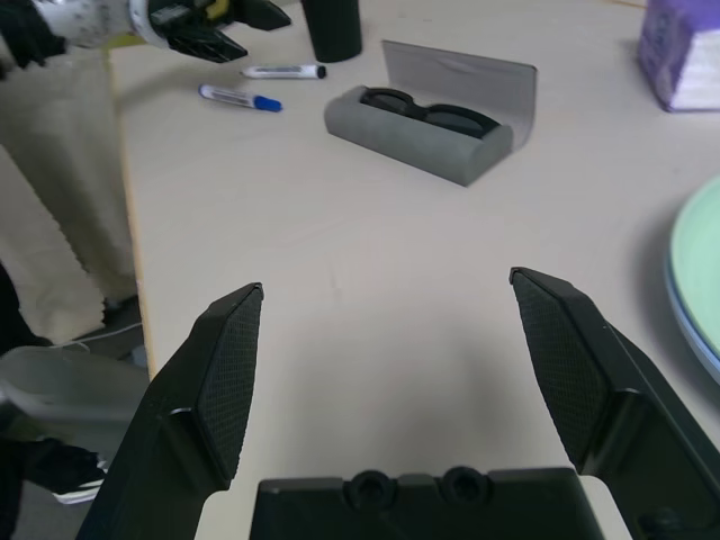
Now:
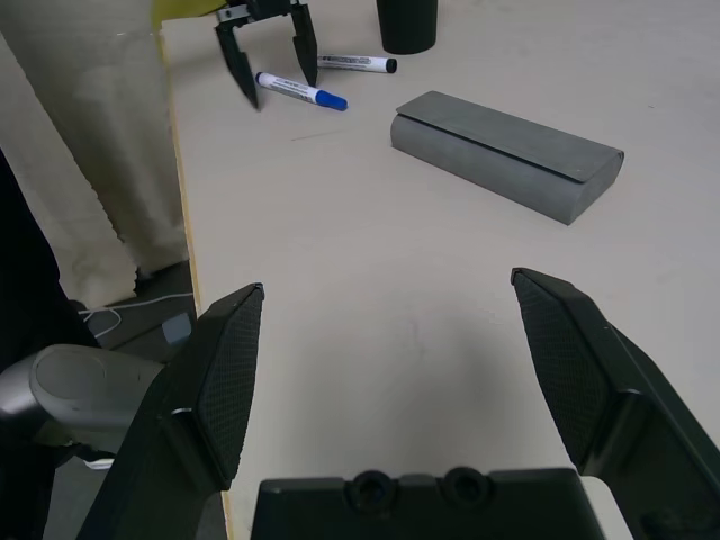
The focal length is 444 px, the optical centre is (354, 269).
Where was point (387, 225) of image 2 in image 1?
[315, 198]
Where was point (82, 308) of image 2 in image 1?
[49, 344]
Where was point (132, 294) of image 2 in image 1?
[100, 325]
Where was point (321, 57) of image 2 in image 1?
[256, 69]
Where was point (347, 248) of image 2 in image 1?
[280, 218]
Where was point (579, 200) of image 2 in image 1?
[472, 159]
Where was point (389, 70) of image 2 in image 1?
[319, 76]
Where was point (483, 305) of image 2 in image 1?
[395, 250]
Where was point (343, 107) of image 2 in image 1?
[278, 108]
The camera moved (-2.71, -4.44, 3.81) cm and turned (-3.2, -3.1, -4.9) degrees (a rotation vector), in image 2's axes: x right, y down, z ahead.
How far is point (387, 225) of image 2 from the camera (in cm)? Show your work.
In image 1: (315, 198)
Lens distortion: small
With the camera's turn undone = (315, 198) rotated by (3.2, 3.1, 4.9) degrees = (346, 171)
Disparity in y = 171 − 225 = -54 px
Pixels from centre = 171 − 269 = -98 px
Depth = (focal length × move down − pixels from centre × move ahead) / disparity = (444 × (-4.44) − (-98) × 3.81) / (-54) = (-1971.36 − (-373.38)) / (-54) = -1597.98 / (-54) = 29.6 cm
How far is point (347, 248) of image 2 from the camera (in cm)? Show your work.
In image 1: (280, 218)
Lens distortion: small
With the camera's turn undone = (280, 218) rotated by (3.2, 3.1, 4.9) degrees = (310, 188)
Disparity in y = 188 − 248 = -60 px
Pixels from centre = 188 − 269 = -81 px
Depth = (focal length × move down − pixels from centre × move ahead) / disparity = (444 × (-4.44) − (-81) × 3.81) / (-60) = (-1971.36 − (-308.61)) / (-60) = -1662.75 / (-60) = 27.7 cm
